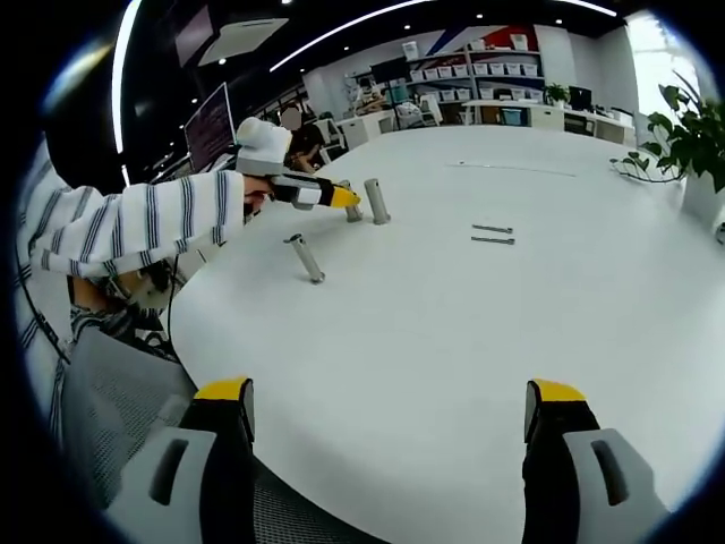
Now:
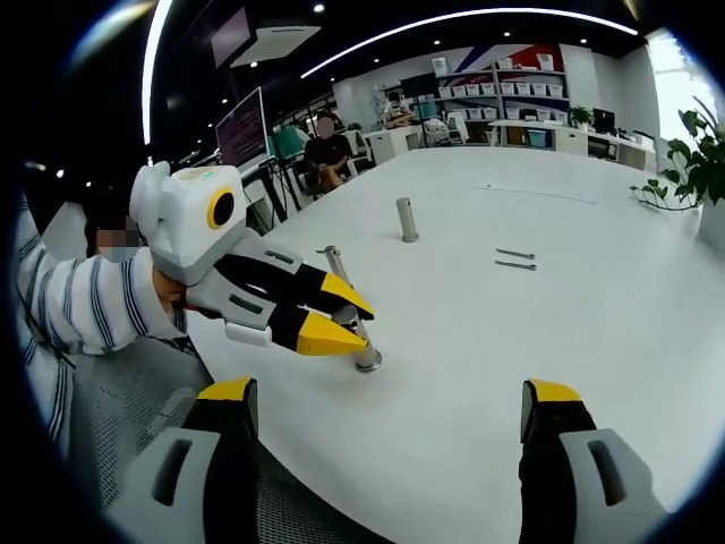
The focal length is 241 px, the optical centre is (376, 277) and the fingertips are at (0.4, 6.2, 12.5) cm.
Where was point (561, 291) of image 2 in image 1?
[544, 266]
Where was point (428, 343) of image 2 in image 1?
[408, 328]
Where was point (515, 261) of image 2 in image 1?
[493, 236]
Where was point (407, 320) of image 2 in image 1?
[383, 304]
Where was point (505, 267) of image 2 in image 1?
[482, 243]
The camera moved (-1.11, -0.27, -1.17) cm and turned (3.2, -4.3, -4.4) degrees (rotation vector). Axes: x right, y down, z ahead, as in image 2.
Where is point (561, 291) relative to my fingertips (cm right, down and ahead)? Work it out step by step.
Match in image 1: (544, 266)
Lens distortion: too large to triangulate
Depth by eye ≈ 20.1 cm
Right of the camera ≈ 19.6 cm
Down from the camera ≈ 1.5 cm
From the fingertips = (right, down, depth) − fingertips = (19.6, 1.5, 20.1) − (0.4, 6.2, 12.5) = (19.2, -4.7, 7.6) cm
Between the fingers? no
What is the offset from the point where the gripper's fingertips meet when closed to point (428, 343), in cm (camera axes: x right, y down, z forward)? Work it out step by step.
Match in image 1: (408, 328)
Lens distortion: small
Without the rotation = (408, 328) rotated by (-3.2, 4.3, 4.4) degrees = (423, 346)
Shift in x = 423 − 428 = -5 px, too small to triangulate
Depth by eye ≈ 20.6 cm
Right of the camera ≈ 4.6 cm
Down from the camera ≈ 6.0 cm
From the fingertips = (right, down, depth) − fingertips = (4.6, 6.0, 20.6) − (0.4, 6.2, 12.5) = (4.2, -0.2, 8.1) cm
Between the fingers? no
